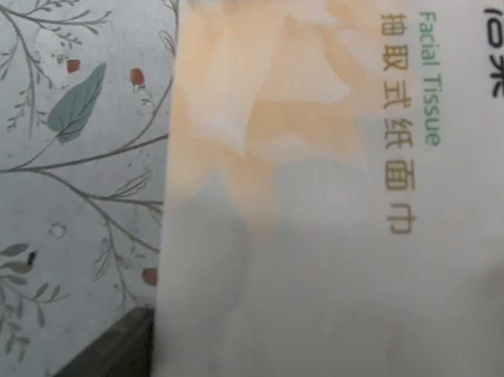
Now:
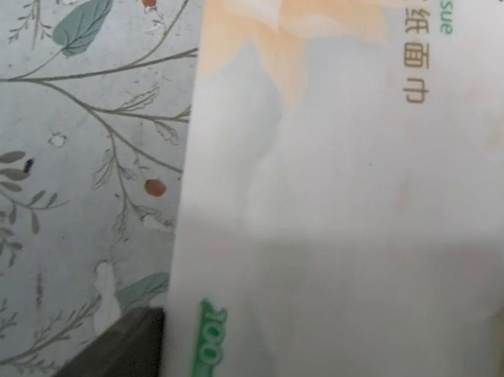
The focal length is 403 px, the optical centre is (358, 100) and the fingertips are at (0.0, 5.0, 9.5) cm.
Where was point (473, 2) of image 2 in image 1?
[462, 103]
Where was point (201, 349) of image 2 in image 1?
out of view
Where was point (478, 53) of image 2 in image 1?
[471, 165]
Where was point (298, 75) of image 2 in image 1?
[269, 208]
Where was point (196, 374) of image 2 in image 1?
out of view
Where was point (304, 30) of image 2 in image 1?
[273, 155]
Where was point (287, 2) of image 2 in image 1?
[254, 122]
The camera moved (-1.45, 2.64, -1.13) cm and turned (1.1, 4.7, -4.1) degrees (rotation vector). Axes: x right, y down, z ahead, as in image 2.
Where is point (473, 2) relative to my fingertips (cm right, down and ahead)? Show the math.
In image 1: (462, 103)
Lens distortion: small
With the camera's turn undone = (462, 103) rotated by (-1.1, -4.7, 4.1) degrees = (427, 117)
Parallax in y = 117 - 2 = 115 px
Pixels from centre = 117 - 100 = 17 px
Depth = (focal length × move down - pixels from centre × move ahead) / parallax = (403 × 2.64 - 17 × (-1.13)) / 115 = (1063.92 - (-19.21)) / 115 = 1083.13 / 115 = 9.4 cm
Right of the camera = (x - centre x) × depth / focal length = (473 - 358) × 9.4 / 403 = 2.7 cm
Down from the camera = (y - centre y) × depth / focal length = (2 - 100) × 9.4 / 403 = -2.3 cm
From the fingertips = (right, down, depth) - fingertips = (2.7, -2.3, 9.4) - (0.0, 5.0, 9.5) = (2.7, -7.3, -0.1) cm
Between the fingers? no
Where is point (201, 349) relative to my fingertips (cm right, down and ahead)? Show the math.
In image 1: out of view, so can't triangulate
Depth by eye ≈ 8.8 cm
Right of the camera ≈ -3.4 cm
Down from the camera ≈ 5.1 cm
From the fingertips = (right, down, depth) - fingertips = (-3.4, 5.1, 8.8) - (0.0, 5.0, 9.5) = (-3.4, 0.1, -0.7) cm
Between the fingers? maybe
